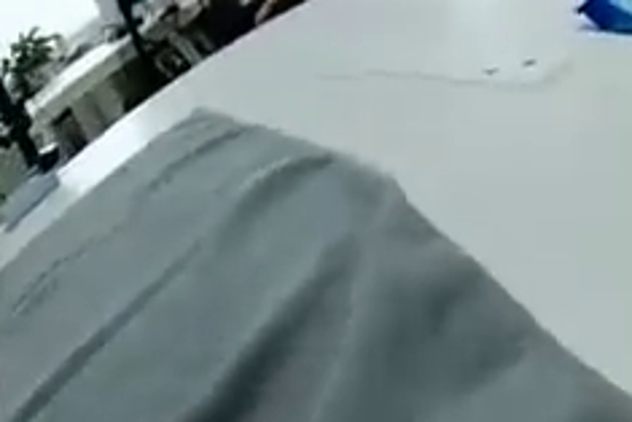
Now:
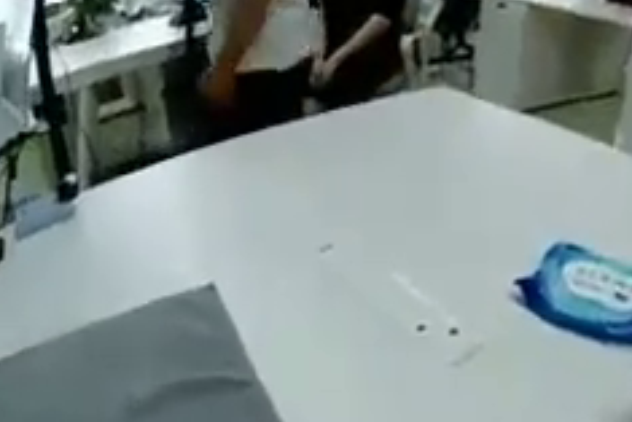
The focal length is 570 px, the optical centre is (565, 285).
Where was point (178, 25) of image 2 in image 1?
[118, 38]
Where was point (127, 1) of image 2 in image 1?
[60, 47]
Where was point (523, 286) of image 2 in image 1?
[587, 10]
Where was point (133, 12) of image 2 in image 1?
[69, 54]
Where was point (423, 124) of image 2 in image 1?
out of view
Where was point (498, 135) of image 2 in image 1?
out of view
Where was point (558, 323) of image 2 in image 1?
out of view
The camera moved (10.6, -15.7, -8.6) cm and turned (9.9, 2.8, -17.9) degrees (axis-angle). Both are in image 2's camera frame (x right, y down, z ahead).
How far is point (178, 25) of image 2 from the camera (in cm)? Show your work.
In image 1: (118, 38)
Lens distortion: too large to triangulate
Estimated depth ≈ 203.6 cm
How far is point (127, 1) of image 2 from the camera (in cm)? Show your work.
In image 1: (60, 47)
Lens distortion: too large to triangulate
Estimated depth ≈ 223.4 cm
